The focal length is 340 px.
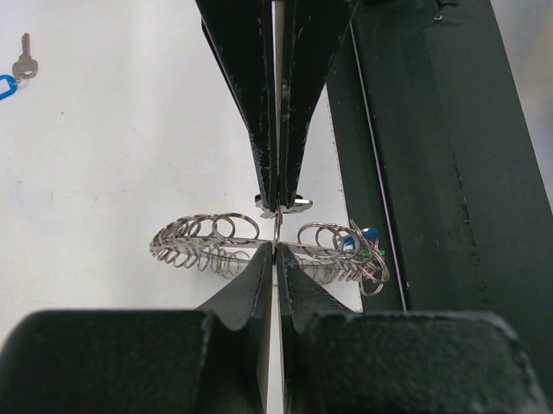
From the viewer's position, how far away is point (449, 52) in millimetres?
312

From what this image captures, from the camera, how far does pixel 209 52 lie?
13.11 inches

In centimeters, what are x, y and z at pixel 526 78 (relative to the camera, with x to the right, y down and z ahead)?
(22.4, -12.0, 30.2)

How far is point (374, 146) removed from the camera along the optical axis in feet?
1.007

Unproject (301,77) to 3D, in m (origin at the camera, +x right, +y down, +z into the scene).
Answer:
(0.007, -0.038, 0.094)

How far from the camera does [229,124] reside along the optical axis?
316mm

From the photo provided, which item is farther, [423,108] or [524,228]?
[423,108]

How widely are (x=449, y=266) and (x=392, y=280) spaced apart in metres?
0.047

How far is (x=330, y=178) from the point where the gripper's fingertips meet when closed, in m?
0.165

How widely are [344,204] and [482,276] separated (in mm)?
125

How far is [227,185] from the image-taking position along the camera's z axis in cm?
30.4

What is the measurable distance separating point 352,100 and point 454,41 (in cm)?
11.0

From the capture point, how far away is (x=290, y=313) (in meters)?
0.075

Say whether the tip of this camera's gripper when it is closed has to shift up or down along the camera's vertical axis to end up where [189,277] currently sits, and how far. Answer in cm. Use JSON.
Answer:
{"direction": "down", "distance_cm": 3.8}

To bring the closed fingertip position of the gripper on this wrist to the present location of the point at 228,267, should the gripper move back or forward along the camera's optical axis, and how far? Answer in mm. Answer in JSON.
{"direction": "forward", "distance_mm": 138}

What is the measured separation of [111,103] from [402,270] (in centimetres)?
31.1

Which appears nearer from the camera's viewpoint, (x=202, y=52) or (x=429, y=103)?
(x=429, y=103)

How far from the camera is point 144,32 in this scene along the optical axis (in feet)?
1.125

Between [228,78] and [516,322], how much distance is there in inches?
11.38

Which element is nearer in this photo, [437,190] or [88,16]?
[437,190]

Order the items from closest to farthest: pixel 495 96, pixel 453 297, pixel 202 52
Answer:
pixel 453 297, pixel 495 96, pixel 202 52

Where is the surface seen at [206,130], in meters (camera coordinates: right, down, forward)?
(-0.067, -0.076, 0.316)

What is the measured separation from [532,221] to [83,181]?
395 millimetres

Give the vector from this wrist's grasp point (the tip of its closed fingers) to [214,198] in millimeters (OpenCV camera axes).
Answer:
(-55, -29, 152)

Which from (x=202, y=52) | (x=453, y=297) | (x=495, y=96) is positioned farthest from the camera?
(x=202, y=52)

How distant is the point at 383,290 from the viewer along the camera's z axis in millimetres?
280

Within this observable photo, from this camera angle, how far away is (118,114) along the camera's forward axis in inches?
12.80
